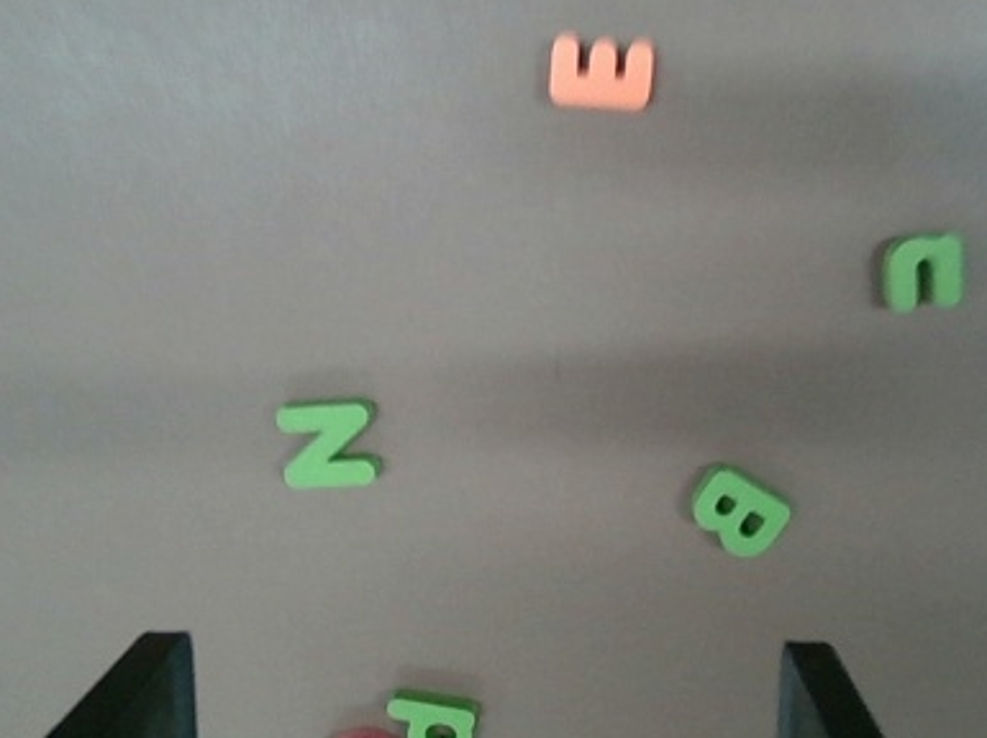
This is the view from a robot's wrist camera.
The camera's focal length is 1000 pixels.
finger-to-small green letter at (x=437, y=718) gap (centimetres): 22
